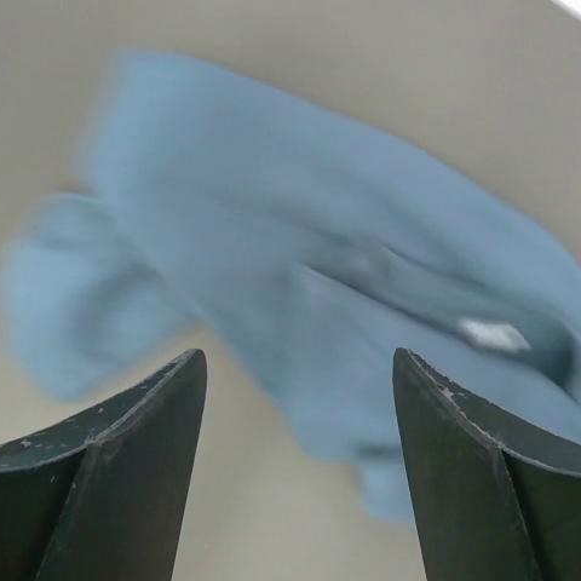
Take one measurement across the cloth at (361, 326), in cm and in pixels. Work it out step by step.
Actual size ≈ 21.8 cm
Edges: (314, 455), (427, 153)
Apparent size = √((427 − 314)² + (455 − 153)²) = 322 px
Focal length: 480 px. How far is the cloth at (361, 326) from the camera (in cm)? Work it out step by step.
Distance = focal length × actual size / apparent size = 480 × 21.8 / 322 = 32.5 cm
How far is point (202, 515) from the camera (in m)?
0.307
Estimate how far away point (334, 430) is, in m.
0.313
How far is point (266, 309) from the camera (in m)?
0.316
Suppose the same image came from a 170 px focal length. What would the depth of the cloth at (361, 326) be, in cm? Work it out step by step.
Distance = focal length × actual size / apparent size = 170 × 21.8 / 322 = 11.5 cm
